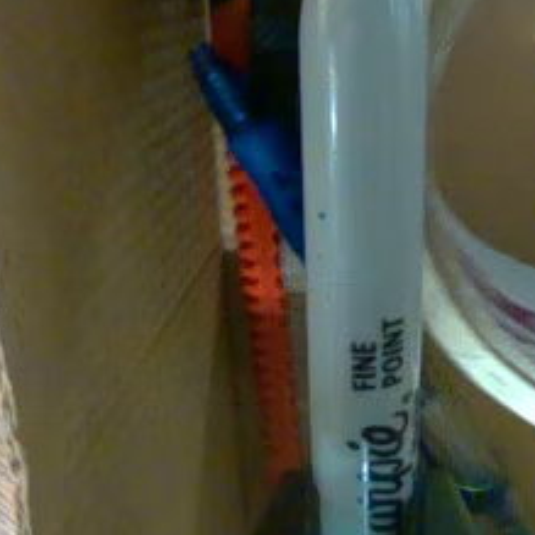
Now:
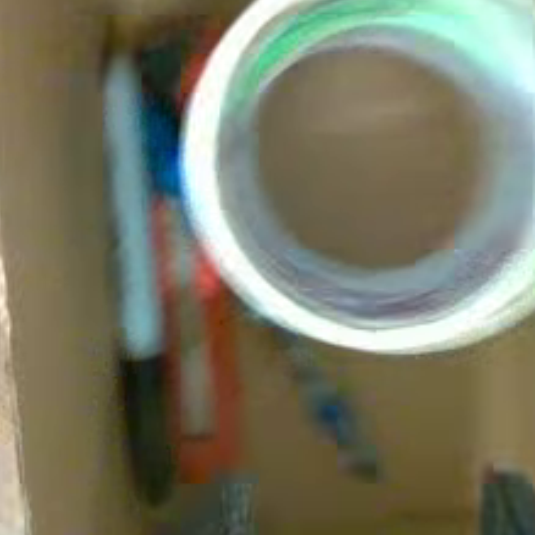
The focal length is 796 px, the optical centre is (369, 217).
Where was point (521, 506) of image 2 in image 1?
on the gripper
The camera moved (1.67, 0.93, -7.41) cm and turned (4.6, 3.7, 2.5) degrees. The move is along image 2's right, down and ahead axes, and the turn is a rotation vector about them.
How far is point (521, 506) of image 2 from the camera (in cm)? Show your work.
Match in image 1: it moves with the camera, so can't triangulate
Depth ≈ 8.0 cm
